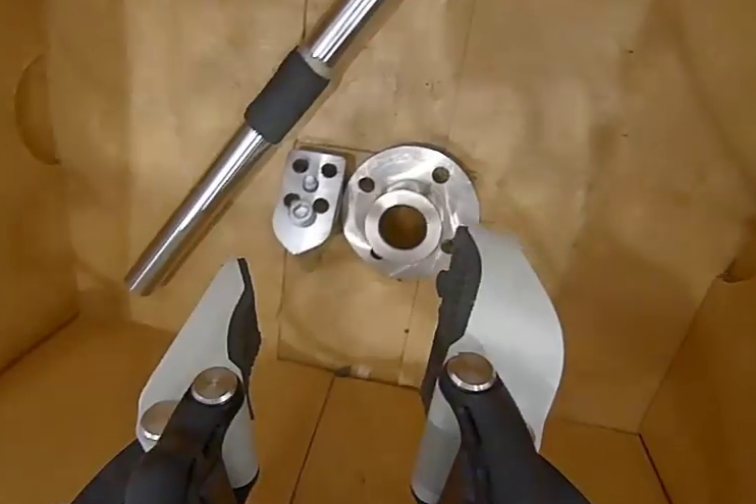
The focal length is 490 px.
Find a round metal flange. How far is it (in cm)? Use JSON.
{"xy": [431, 188], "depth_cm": 18.7}
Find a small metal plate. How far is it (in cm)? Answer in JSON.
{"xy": [310, 197], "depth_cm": 19.3}
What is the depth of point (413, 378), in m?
0.23
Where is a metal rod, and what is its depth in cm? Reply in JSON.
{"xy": [330, 43], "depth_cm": 17.3}
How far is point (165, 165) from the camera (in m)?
0.22
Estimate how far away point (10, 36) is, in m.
0.19
